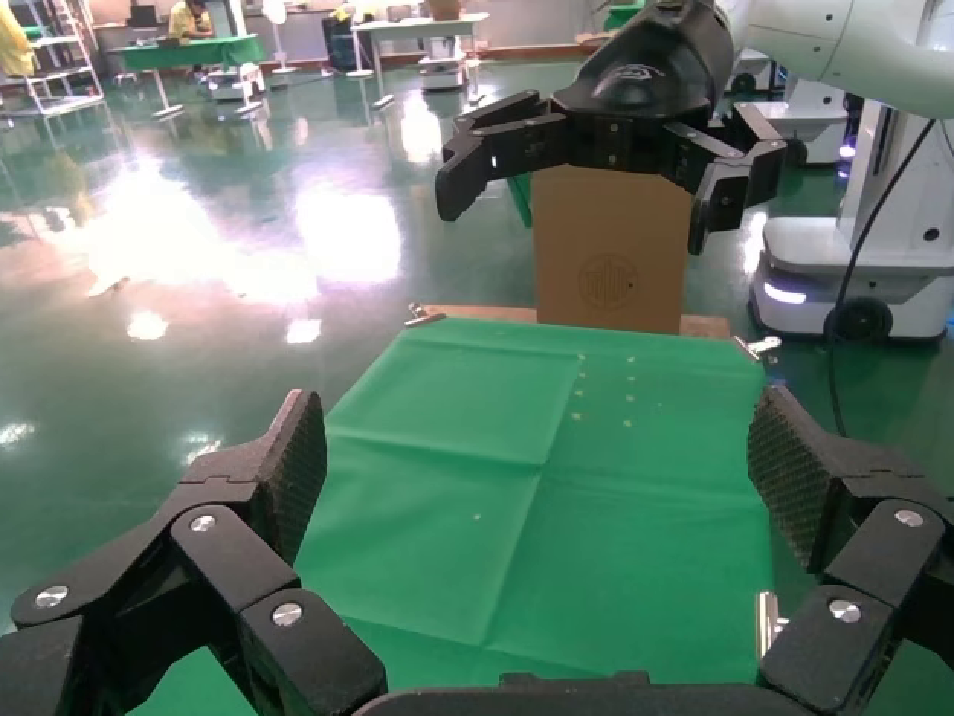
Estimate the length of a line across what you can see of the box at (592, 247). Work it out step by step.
Actual size: about 36.4 cm
Edges: (535, 243), (687, 256)
Size in the image = sqrt((687 - 535)^2 + (256 - 243)^2) = 153 px
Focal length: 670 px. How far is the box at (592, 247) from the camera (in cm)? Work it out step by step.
Distance = focal length * actual size / size in the image = 670 * 36.4 / 153 = 159.4 cm
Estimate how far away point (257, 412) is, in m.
2.19
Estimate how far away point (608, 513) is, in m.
0.75
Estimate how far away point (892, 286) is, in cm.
202.0
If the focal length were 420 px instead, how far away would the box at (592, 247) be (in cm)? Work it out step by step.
Distance = focal length * actual size / size in the image = 420 * 36.4 / 153 = 99.9 cm
